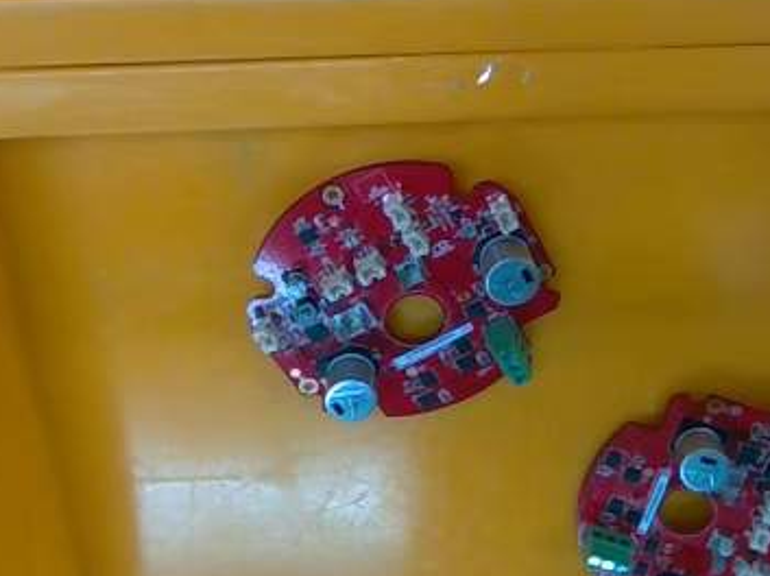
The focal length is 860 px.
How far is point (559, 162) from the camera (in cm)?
26.1
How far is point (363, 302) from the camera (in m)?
0.265
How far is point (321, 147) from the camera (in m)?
0.257
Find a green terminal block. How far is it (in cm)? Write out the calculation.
Pixel: (507, 345)
Edge pixels: (494, 319), (526, 383)
Apparent span = sqrt((526 - 494)^2 + (383 - 319)^2) = 72 px
True span ≈ 2.3 cm
Distance = focal length * true span / apparent span = 860 * 2.3 / 72 = 27.5 cm
